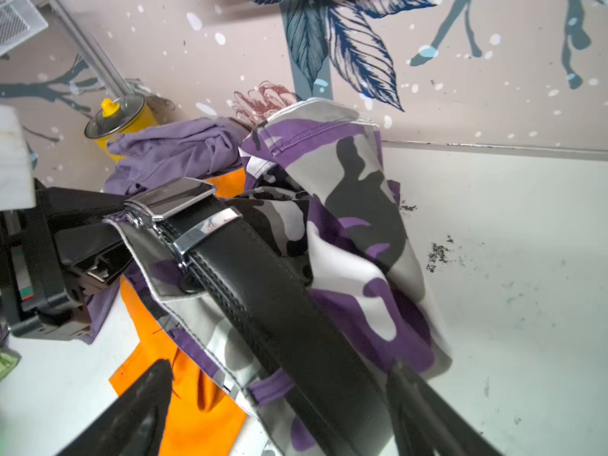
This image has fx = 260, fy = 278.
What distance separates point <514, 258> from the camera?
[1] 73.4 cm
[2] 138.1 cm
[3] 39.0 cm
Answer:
3
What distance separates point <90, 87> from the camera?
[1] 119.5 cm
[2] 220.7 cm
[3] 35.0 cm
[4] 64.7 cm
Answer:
4
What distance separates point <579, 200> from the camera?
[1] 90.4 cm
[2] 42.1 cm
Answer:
2
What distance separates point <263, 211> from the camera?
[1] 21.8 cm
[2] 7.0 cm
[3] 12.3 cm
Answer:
1
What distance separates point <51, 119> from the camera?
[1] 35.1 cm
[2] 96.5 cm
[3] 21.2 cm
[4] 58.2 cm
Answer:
4
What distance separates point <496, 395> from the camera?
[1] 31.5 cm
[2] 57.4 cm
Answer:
1
